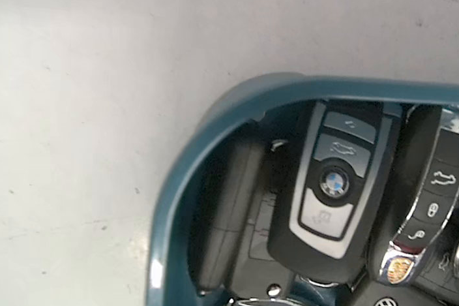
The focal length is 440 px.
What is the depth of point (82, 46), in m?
0.17
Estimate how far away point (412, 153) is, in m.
0.18
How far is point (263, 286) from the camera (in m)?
0.19
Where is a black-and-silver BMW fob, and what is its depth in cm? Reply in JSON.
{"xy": [334, 186], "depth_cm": 16.3}
